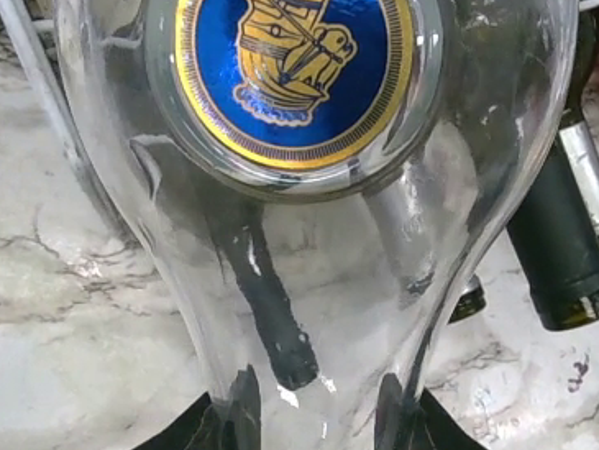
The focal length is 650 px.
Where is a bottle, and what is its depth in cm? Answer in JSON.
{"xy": [570, 275], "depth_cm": 21.9}
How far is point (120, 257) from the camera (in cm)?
32.2
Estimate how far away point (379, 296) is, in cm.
10.6
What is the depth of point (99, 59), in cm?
9.5
